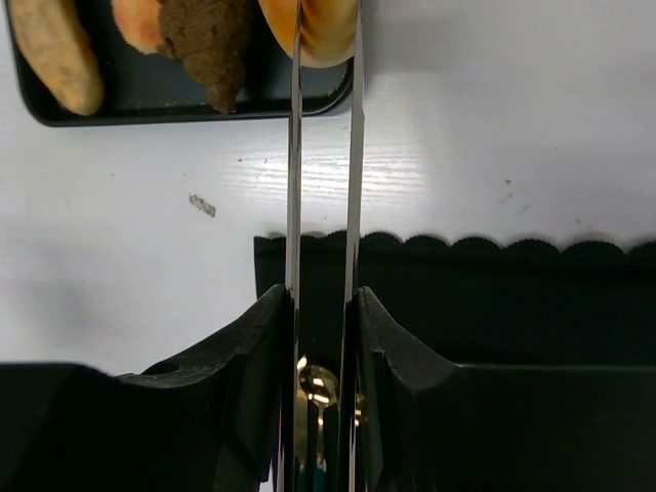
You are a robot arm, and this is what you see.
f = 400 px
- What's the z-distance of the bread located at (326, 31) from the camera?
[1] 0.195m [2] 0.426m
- 1
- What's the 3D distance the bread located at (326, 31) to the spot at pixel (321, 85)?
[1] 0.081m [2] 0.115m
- 2
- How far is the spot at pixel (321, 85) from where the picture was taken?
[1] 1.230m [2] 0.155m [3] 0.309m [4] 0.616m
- 3
